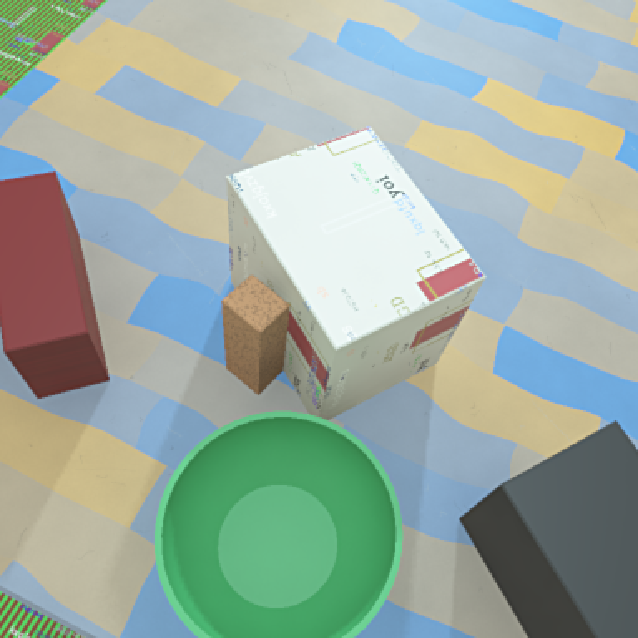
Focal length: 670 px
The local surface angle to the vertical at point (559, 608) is 0 deg.
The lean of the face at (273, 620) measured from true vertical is 47 deg.
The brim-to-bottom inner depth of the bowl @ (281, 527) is 3.6 centimeters.
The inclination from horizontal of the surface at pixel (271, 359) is 90 deg.
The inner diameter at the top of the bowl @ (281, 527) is 9.5 centimeters.
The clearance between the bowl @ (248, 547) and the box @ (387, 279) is 1.0 centimeters.
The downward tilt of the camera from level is 61 deg.
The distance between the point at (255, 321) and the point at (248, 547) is 10.4 centimeters.
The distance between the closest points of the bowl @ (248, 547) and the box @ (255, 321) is 2.4 centimeters.
